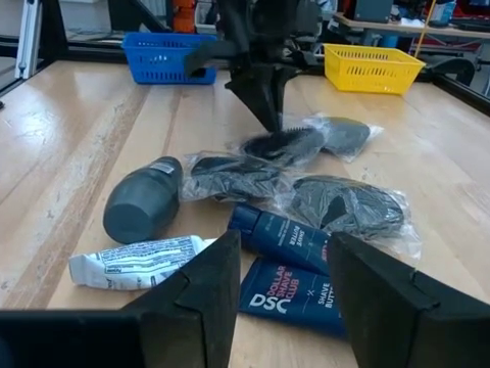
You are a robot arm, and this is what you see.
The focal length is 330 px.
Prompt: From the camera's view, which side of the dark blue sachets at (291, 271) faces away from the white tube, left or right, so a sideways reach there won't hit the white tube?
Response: right

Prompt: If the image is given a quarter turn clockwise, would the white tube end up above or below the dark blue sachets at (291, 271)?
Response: above

